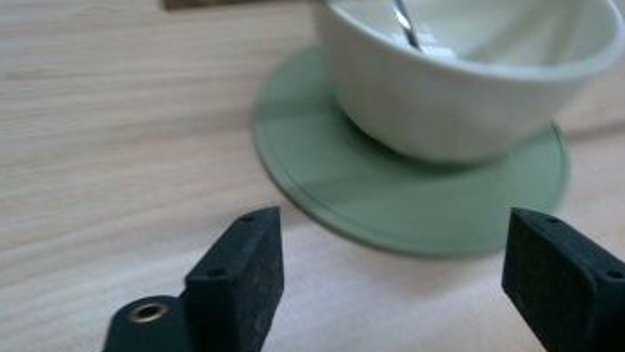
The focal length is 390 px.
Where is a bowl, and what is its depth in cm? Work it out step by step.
Position in the image: (450, 100)
Edge pixels: (333, 81), (586, 81)
Span in pixels = 586 - 333 = 253 px
True span: about 8.7 cm
Distance from the camera = focal length * true span / span in pixels = 390 * 8.7 / 253 = 13.4 cm
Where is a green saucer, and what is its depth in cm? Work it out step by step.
Position in the image: (415, 208)
Edge pixels: (254, 118), (547, 211)
Span in pixels = sqrt((547 - 254)^2 + (211 - 118)^2) = 307 px
True span: about 14.0 cm
Distance from the camera = focal length * true span / span in pixels = 390 * 14.0 / 307 = 17.8 cm
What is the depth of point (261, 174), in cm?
16.9
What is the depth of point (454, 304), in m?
0.144
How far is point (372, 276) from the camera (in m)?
0.147
